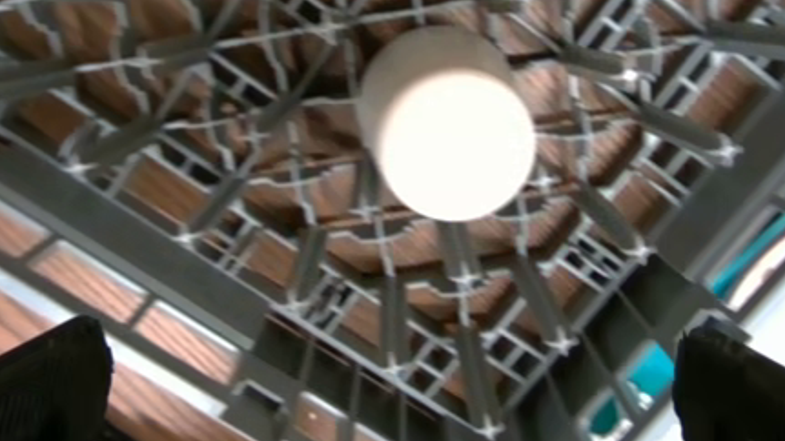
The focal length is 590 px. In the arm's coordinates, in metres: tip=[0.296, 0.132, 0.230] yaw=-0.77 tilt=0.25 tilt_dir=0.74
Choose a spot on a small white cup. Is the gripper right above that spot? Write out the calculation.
Small white cup: pixel (443, 115)
Spot straight below the gripper: (387, 168)
Gap right in the picture ≈ 0.020 m
Gap up in the picture ≈ 0.019 m
Picture right, in the arm's axes = (cos(yaw), sin(yaw)) = (cos(-0.77), sin(-0.77)) = (0.718, -0.696)
Picture up, in the arm's axes = (-sin(yaw), cos(yaw)) = (0.696, 0.718)
Move = gap right · picture right + gap up · picture up = 0.020 · (0.718, -0.696) + 0.019 · (0.696, 0.718) = (0.028, 0.000) m
Target = tip + move = (0.296, 0.132) + (0.028, 0.000) = (0.324, 0.132) m
Distance to move = √(0.028² + 0.000²) = 0.028 m
Lined up (within 0.02 m)? 0.028 ≥ 0.02, so no
